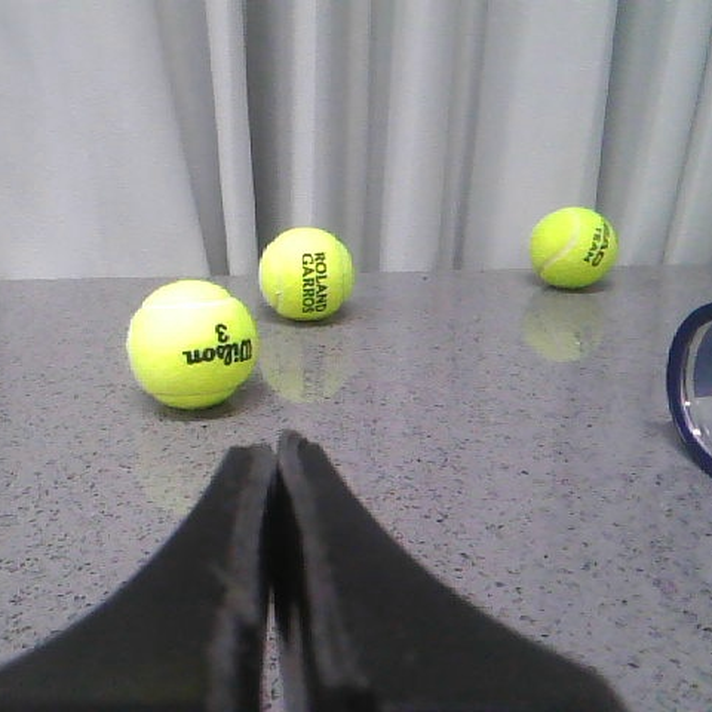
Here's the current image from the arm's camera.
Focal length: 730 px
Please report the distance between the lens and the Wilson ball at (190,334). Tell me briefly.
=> I'd say 362 mm.
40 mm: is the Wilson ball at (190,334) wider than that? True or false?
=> True
